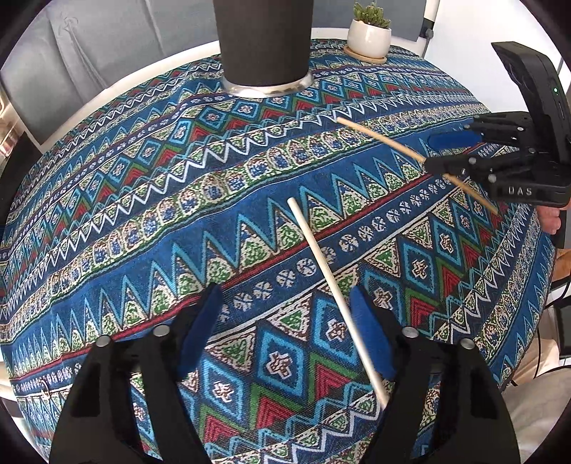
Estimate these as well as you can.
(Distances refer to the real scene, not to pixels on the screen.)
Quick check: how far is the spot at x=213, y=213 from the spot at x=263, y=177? Approximately 4 centimetres.
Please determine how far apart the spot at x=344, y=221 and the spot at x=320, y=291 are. It's about 5 centimetres.
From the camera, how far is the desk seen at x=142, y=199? Looks like 15 centimetres.
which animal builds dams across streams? Beavers build dams across streams using branches and mud.
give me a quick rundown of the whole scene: A table covered in a blue patterned cloth has two thin light-coloured sticks lying on it, with black gripper fingers at the bottom of the view. Another black gripper reaches in from the right, near a person's hand. A dark cylindrical object and a small plant in a white pot stand at the far side.
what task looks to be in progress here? Picking up thin sticks from a table
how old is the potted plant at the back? I can't tell the plant's age from a photo.
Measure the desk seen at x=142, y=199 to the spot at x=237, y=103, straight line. Best guess: 14 centimetres.
